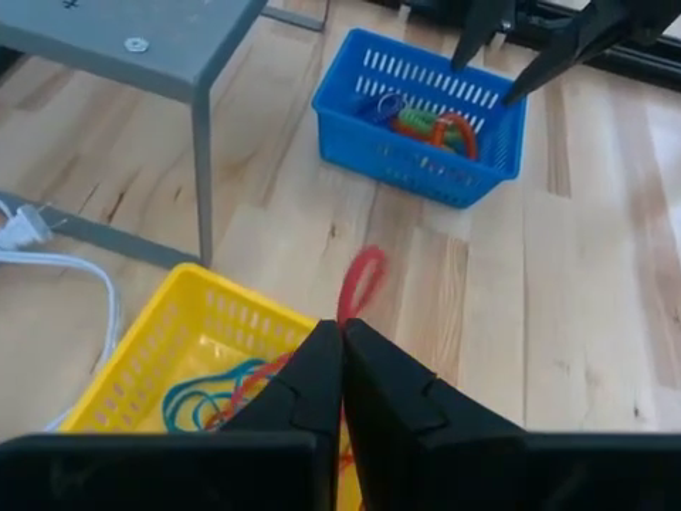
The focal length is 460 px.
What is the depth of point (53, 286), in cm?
28.7
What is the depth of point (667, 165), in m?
0.435
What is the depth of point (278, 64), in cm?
43.2
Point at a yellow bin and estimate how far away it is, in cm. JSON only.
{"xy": [209, 325], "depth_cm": 27.1}
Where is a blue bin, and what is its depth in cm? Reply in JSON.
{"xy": [379, 66], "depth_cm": 39.5}
